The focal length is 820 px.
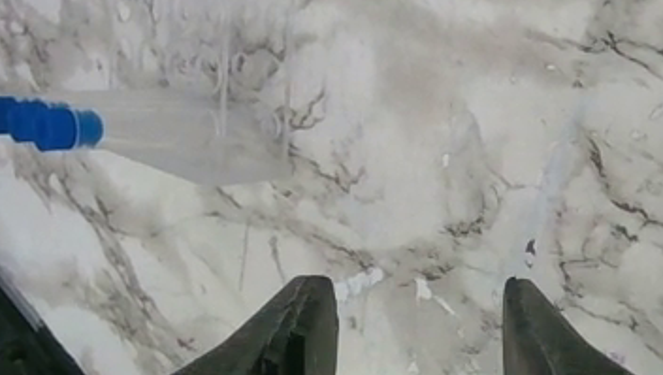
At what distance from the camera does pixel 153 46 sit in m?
0.368

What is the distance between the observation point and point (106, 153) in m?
0.415

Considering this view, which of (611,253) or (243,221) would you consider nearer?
(611,253)

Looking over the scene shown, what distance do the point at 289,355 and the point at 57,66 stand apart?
370 mm

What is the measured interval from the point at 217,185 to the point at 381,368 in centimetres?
10.8

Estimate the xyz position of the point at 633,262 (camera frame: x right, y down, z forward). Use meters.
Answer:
(0.079, 0.020, 0.204)

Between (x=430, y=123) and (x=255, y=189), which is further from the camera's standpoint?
(x=255, y=189)

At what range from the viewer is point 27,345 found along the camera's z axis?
0.501 metres

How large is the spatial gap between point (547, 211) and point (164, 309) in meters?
0.220

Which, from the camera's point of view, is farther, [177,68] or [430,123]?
[177,68]

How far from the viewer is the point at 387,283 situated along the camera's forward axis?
27.5 centimetres

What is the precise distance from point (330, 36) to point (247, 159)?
0.066m

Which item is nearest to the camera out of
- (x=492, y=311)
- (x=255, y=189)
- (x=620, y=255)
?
(x=620, y=255)

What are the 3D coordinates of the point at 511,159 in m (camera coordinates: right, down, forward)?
(0.052, -0.008, 0.230)

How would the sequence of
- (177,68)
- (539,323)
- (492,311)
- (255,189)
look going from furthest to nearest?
(177,68)
(255,189)
(492,311)
(539,323)

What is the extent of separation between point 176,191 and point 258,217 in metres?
0.059

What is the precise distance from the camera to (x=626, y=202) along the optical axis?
0.667ft

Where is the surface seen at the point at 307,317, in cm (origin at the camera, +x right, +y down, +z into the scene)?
(-0.3, 1.9, 12.1)

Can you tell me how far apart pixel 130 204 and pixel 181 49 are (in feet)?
0.292

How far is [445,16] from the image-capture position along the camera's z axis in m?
0.242

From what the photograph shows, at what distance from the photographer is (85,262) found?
44.6cm

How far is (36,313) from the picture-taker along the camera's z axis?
1.651 ft

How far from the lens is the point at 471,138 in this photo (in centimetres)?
24.0
